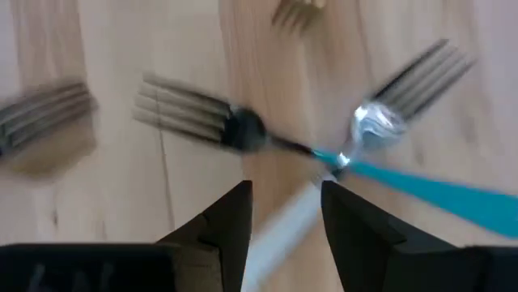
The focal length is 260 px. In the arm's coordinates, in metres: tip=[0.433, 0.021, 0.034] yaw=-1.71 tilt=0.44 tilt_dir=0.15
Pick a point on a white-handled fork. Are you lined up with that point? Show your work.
White-handled fork: pixel (278, 235)
Where the gripper would land: (292, 185)
Gap right in the image ~ -0.007 m
Gap up in the image ~ -0.027 m
Image right, in the arm's axes = (cos(yaw), sin(yaw)) = (cos(-1.71), sin(-1.71)) = (-0.139, -0.990)
Image up, in the arm's axes = (-sin(yaw), cos(yaw)) = (0.990, -0.139)
Move = gap right * image right + gap up * image up = -0.007 * (-0.139, -0.990) + (-0.027) * (0.990, -0.139) = (-0.026, 0.011) m
New position = tip + move = (0.433, 0.021) + (-0.026, 0.011) = (0.407, 0.032) m
Length of the move = sqrt((-0.026)**2 + 0.011**2) = 0.028 m
Lined up (within 0.02 m)? 0.028 >= 0.02, so no
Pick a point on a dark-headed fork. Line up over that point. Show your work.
Dark-headed fork: pixel (188, 113)
Where the gripper would land: (292, 185)
Gap right in the image ~ -0.058 m
Gap up in the image ~ 0.040 m
Image right, in the arm's axes = (cos(yaw), sin(yaw)) = (cos(-1.71), sin(-1.71)) = (-0.139, -0.990)
Image up, in the arm's axes = (-sin(yaw), cos(yaw)) = (0.990, -0.139)
Move = gap right * image right + gap up * image up = -0.058 * (-0.139, -0.990) + 0.040 * (0.990, -0.139) = (0.048, 0.052) m
New position = tip + move = (0.433, 0.021) + (0.048, 0.052) = (0.481, 0.073) m
Length of the move = sqrt(0.048**2 + 0.052**2) = 0.071 m
Lined up to begin with (within 0.02 m)? 0.071 >= 0.02, so no
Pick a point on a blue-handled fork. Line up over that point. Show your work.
Blue-handled fork: pixel (428, 192)
Where the gripper would land: (292, 185)
Gap right in the image ~ 0.069 m
Gap up in the image ~ -0.002 m
Image right, in the arm's axes = (cos(yaw), sin(yaw)) = (cos(-1.71), sin(-1.71)) = (-0.139, -0.990)
Image up, in the arm's axes = (-sin(yaw), cos(yaw)) = (0.990, -0.139)
Move = gap right * image right + gap up * image up = 0.069 * (-0.139, -0.990) + (-0.002) * (0.990, -0.139) = (-0.012, -0.068) m
New position = tip + move = (0.433, 0.021) + (-0.012, -0.068) = (0.421, -0.047) m
Length of the move = sqrt((-0.012)**2 + (-0.068)**2) = 0.069 m
Lined up to begin with (within 0.02 m)? 0.069 >= 0.02, so no
